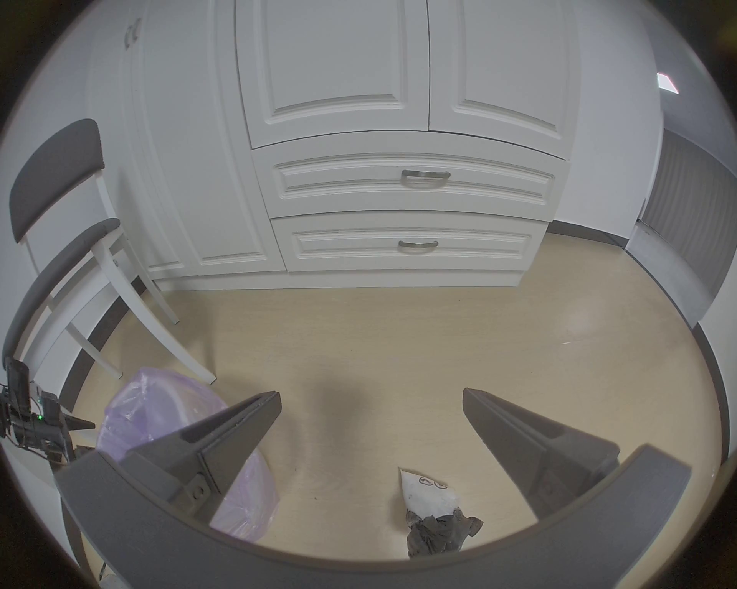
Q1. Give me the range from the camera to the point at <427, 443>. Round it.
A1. 32 cm or so.

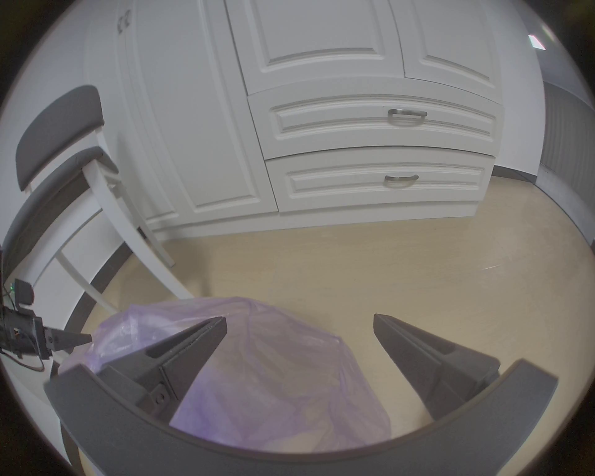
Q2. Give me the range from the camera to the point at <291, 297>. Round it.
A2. 38 cm or so.

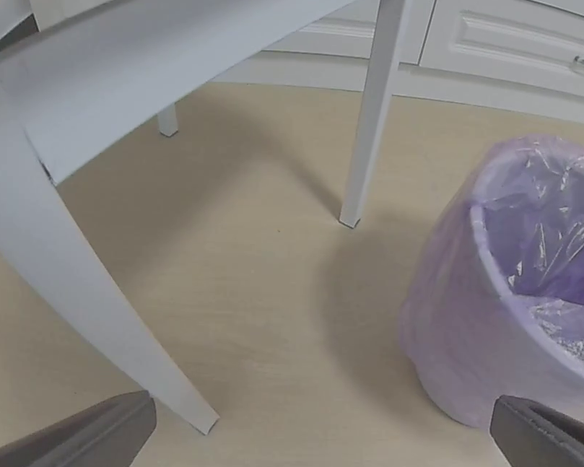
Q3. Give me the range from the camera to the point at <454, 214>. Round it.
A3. 27 cm or so.

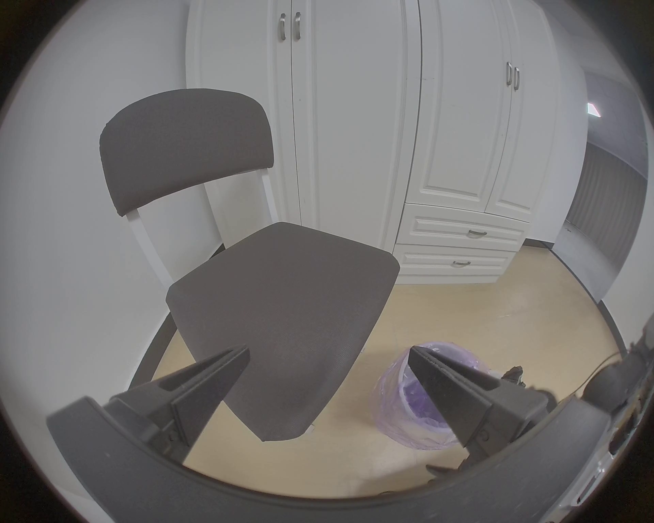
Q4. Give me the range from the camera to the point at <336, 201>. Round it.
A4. 64 cm or so.

